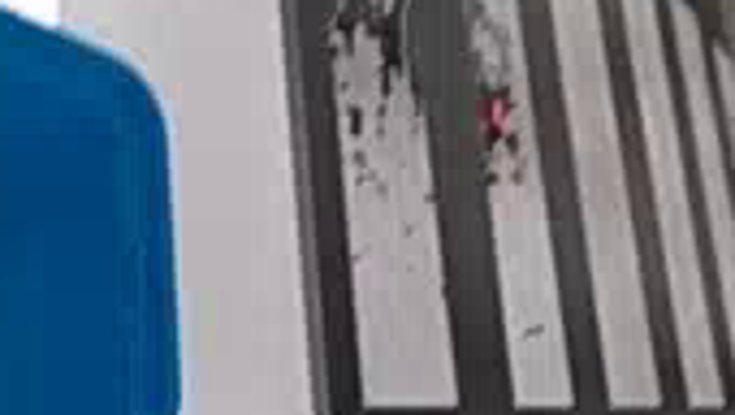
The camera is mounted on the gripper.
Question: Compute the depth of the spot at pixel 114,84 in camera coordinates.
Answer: 12.1 inches

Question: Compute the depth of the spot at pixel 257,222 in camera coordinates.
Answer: 18.7 inches

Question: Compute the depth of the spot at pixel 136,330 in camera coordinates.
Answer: 11.7 inches

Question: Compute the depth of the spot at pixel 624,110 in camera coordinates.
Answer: 154.8 inches

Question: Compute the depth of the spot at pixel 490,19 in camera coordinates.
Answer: 115.0 inches

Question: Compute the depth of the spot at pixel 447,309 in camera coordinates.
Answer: 89.7 inches

